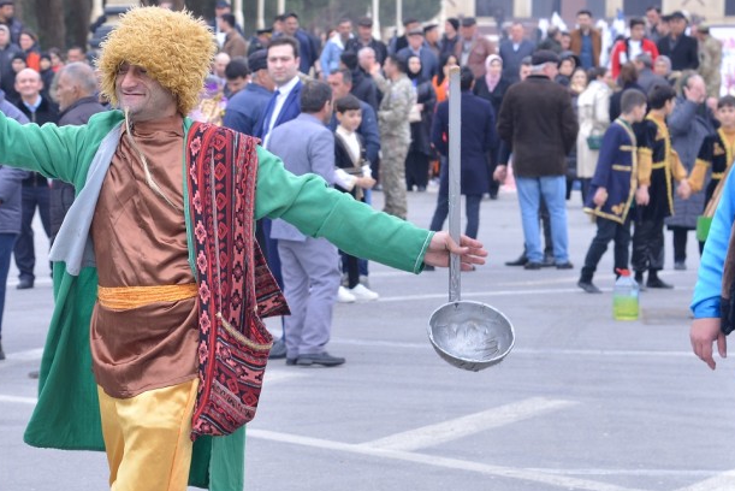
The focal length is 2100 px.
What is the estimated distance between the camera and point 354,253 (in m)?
6.36

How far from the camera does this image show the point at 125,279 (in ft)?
20.1

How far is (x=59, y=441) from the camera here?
20.7 ft

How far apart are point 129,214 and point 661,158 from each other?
444 inches

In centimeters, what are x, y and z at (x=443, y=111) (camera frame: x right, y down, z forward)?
(69, -123, 1947)

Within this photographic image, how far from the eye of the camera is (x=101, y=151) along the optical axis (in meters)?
6.21

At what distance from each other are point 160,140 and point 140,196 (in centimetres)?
19

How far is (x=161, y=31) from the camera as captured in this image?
6.14 meters

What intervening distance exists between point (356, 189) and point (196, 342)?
326 inches

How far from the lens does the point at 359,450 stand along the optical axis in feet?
33.3

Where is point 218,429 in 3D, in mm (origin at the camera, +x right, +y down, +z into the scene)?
(-431, 531, 6076)

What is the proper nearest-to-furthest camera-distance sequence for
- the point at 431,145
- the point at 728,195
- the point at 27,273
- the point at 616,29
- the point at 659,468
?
1. the point at 728,195
2. the point at 659,468
3. the point at 27,273
4. the point at 431,145
5. the point at 616,29

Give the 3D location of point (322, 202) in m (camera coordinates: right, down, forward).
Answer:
(-0.13, -0.13, 6.25)

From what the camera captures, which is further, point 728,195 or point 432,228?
point 432,228

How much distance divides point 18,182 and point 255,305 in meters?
6.90

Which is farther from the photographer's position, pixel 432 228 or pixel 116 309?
pixel 432 228

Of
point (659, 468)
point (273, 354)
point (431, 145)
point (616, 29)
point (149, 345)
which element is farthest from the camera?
point (616, 29)

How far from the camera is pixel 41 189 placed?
625 inches

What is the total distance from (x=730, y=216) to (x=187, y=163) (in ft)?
6.94

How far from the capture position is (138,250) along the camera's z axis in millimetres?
6101

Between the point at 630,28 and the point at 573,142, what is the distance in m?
14.6

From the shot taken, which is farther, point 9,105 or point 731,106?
point 731,106

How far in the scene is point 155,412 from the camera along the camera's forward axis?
599 centimetres
